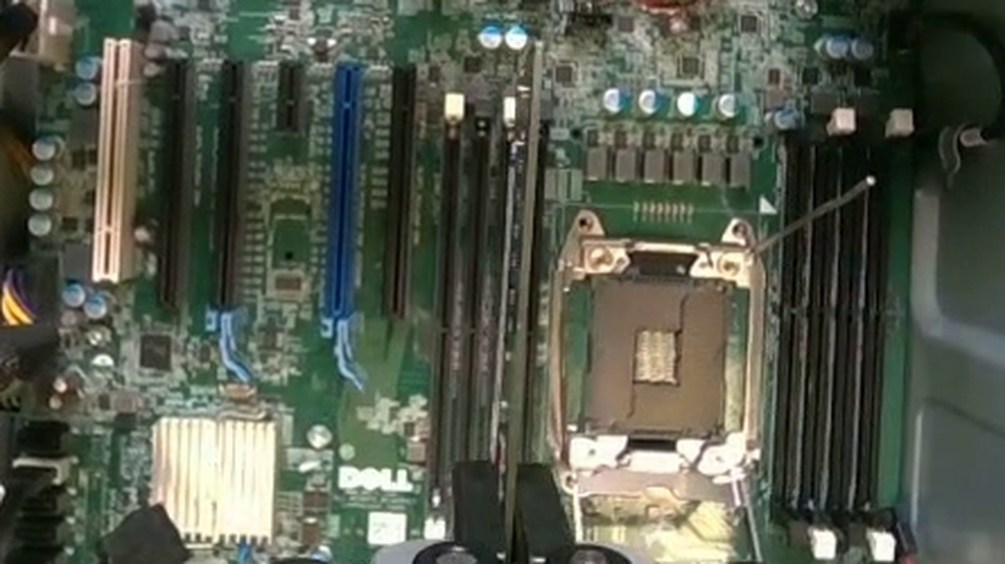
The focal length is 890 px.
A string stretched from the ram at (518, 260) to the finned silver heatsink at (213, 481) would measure 0.135 metres.
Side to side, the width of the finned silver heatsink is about 0.043 metres.
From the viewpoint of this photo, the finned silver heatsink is 0.317 metres away.
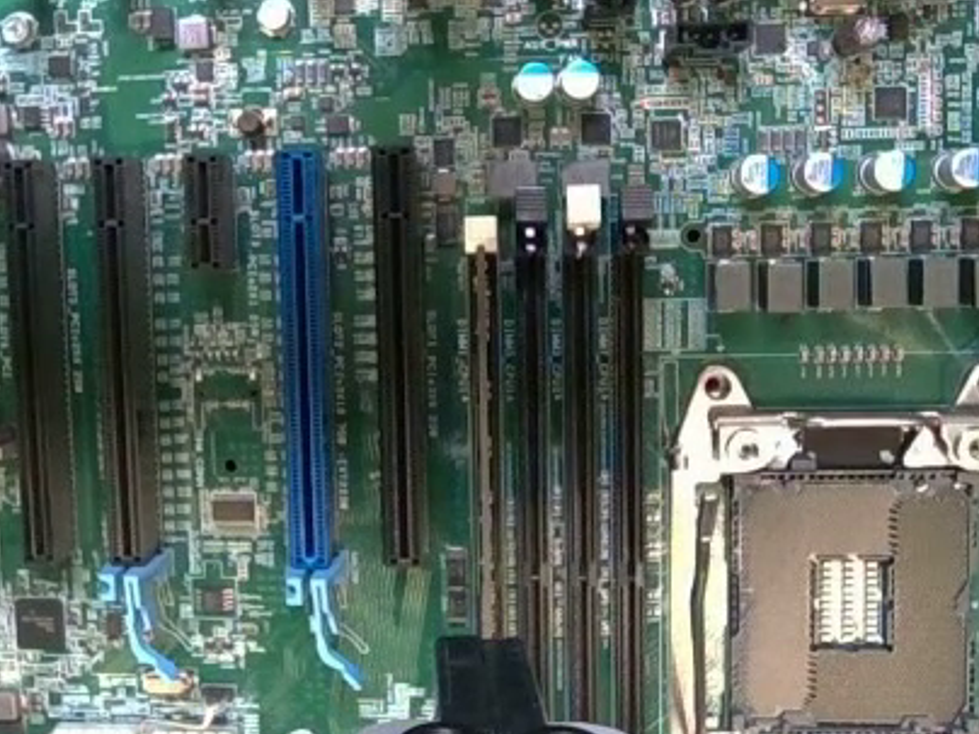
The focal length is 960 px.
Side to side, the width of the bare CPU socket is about 0.048 metres.
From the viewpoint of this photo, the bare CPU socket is 0.204 metres away.
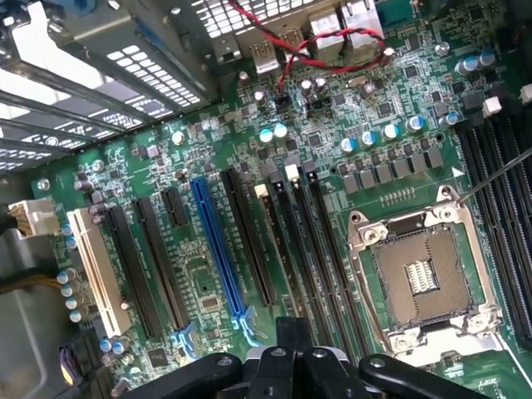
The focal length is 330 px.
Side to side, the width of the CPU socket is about 0.078 metres.
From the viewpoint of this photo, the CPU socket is 0.204 metres away.
